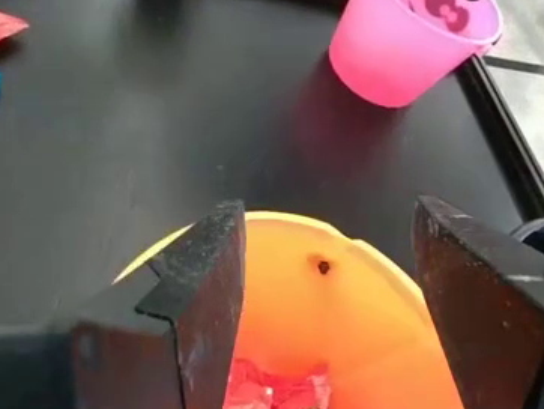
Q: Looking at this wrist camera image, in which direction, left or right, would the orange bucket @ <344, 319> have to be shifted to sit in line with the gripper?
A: left
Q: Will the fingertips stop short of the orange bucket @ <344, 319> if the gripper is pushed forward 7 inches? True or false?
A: false
